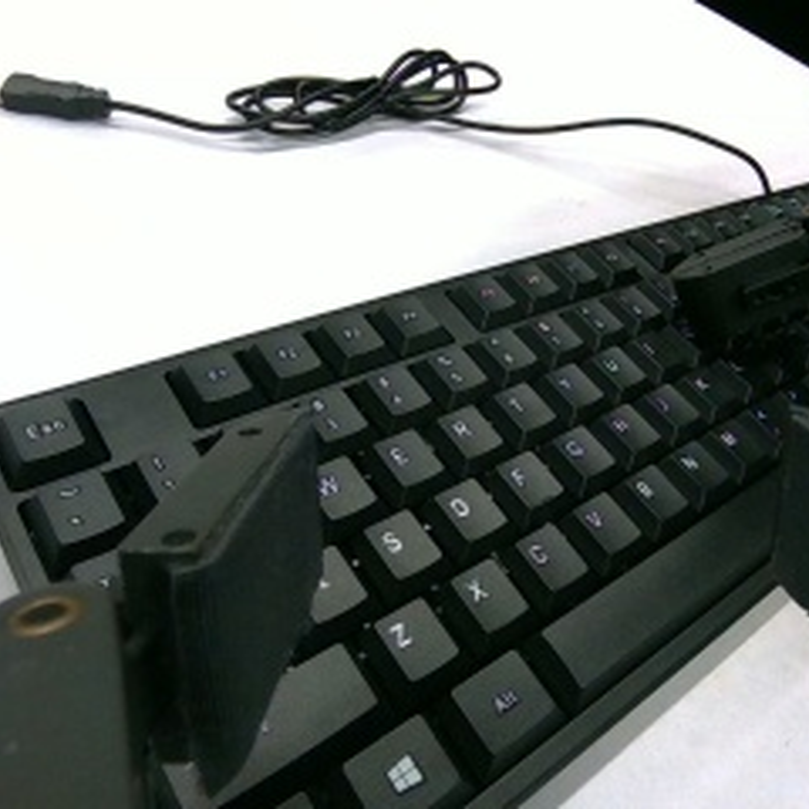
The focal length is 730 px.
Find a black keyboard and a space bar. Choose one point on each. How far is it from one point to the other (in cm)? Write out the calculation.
Black keyboard: pixel (547, 446), depth ≈ 18.5 cm
Space bar: pixel (584, 652), depth ≈ 15.0 cm
Offset across the image ≈ 4.0 cm
Depth offset = 18.5 − 15.0 = 3.5 cm
Straight-line distance = √(offset across the image² + depth offset²) = √(4.0² + 3.5²) = 5.3 cm
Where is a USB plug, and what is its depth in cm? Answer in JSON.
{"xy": [21, 92], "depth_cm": 25.5}
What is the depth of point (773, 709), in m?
0.174
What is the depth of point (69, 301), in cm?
20.3
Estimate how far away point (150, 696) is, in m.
0.064
